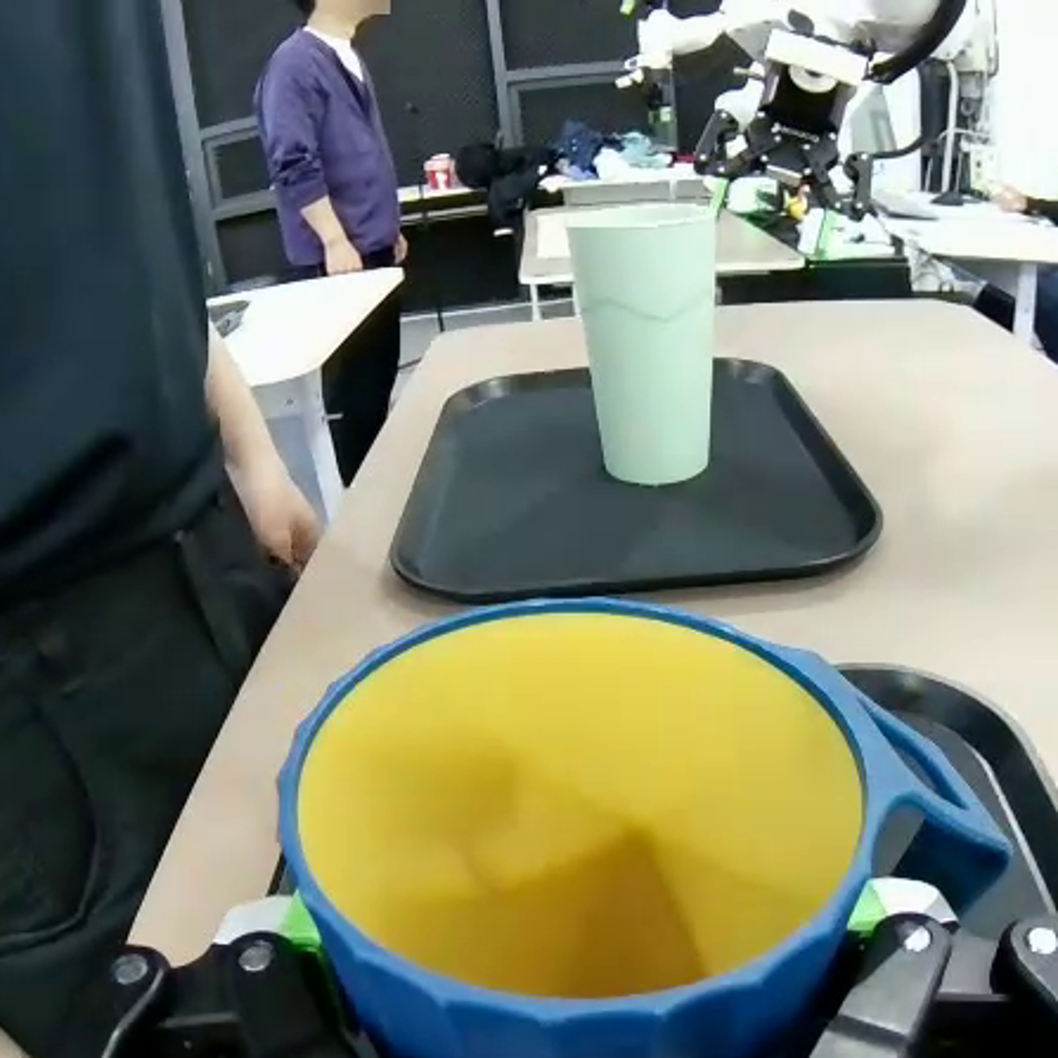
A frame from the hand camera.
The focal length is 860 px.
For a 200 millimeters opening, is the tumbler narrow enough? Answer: yep
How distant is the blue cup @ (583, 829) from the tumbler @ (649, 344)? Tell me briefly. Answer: 370 millimeters
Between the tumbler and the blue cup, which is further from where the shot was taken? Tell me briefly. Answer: The tumbler is further away.
